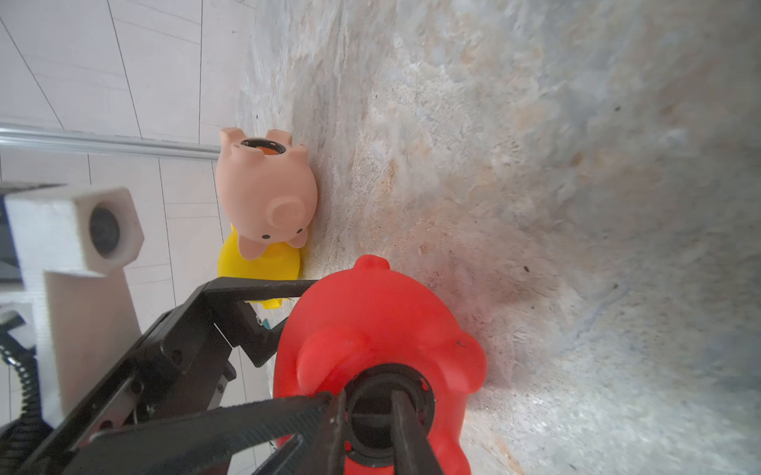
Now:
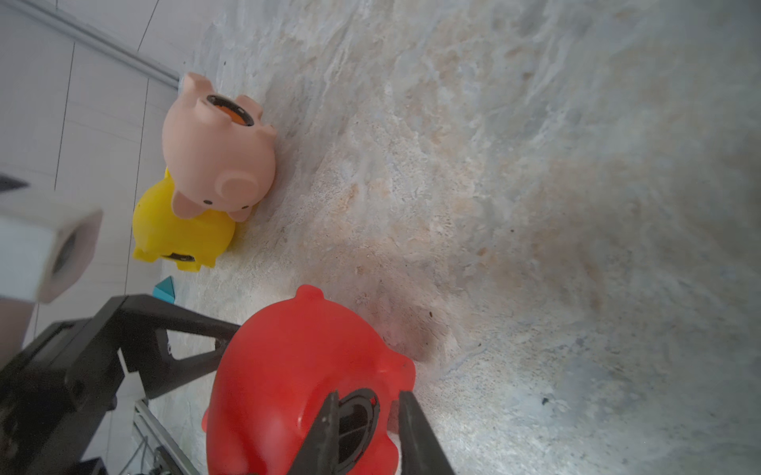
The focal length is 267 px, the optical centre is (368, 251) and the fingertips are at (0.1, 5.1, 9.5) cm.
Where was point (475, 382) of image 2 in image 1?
[626, 341]
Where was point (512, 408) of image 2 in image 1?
[711, 366]
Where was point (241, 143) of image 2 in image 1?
[277, 170]
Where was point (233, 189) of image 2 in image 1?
[282, 215]
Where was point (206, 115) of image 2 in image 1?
[240, 156]
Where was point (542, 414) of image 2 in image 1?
out of view
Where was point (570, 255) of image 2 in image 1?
[745, 91]
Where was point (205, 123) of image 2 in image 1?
[241, 163]
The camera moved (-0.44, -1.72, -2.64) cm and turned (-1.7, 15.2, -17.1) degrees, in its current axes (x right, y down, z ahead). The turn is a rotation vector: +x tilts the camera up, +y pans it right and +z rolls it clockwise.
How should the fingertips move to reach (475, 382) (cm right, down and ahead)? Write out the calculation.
In image 1: (626, 341)
Lens distortion: small, but non-square pixels can throw off triangulation
Estimated depth ≈ 15.3 cm
Right of the camera ≈ 6.2 cm
Down from the camera ≈ 7.0 cm
Offset = (right, down, depth) - fingertips = (6.2, 7.0, 15.3) - (0.1, 5.1, 9.5) = (6.1, 1.9, 5.8) cm
Is that point where the fingertips would close? no
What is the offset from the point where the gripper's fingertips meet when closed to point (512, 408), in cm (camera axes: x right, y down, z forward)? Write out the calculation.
In image 1: (711, 366)
Lens distortion: small, but non-square pixels can throw off triangulation
Estimated depth ≈ 14.1 cm
Right of the camera ≈ 7.6 cm
Down from the camera ≈ 7.7 cm
Offset = (right, down, depth) - fingertips = (7.6, 7.7, 14.1) - (0.1, 5.1, 9.5) = (7.5, 2.6, 4.6) cm
Is that point where the fingertips would close? no
